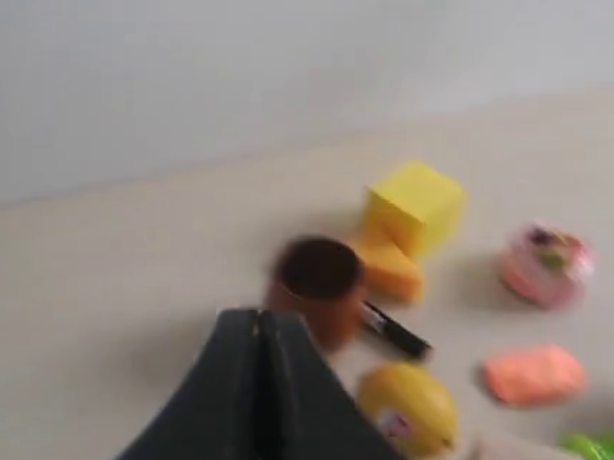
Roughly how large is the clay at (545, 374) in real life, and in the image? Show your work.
Physical size ≈ 7.7 cm
Edges: (483, 385), (582, 368)
Size in the image = √((582 − 483)² + (385 − 368)²) = 100 px
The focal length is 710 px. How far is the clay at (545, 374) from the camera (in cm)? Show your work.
Depth = focal length × physical size ÷ size in the image = 710 × 7.7 ÷ 100 = 54.7 cm
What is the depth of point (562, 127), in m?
0.738
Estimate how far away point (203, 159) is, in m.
0.701
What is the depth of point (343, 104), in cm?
72.7
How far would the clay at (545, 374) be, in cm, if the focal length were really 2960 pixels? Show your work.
Depth = focal length × physical size ÷ size in the image = 2960 × 7.7 ÷ 100 = 227.9 cm
